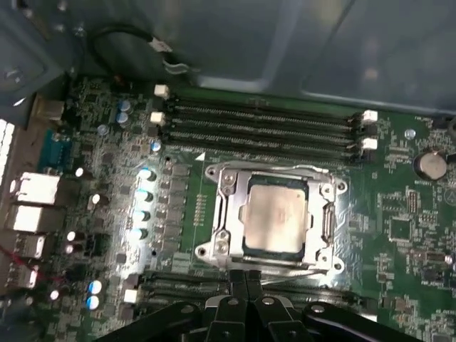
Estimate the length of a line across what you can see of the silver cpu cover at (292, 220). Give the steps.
True size ≈ 8.3 cm
Opposite edges: (214, 215), (335, 223)
Size in the image = √((335 − 214)² + (223 − 215)²) = 121 px
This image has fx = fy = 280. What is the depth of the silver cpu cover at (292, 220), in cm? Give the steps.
Distance from the camera = focal length × true size ÷ size in the image = 280 × 8.3 ÷ 121 = 19.2 cm
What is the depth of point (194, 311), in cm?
10.4
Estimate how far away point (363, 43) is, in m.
0.148
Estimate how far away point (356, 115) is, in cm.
20.1
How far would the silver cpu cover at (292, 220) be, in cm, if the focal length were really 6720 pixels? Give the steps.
Distance from the camera = focal length × true size ÷ size in the image = 6720 × 8.3 ÷ 121 = 461.0 cm
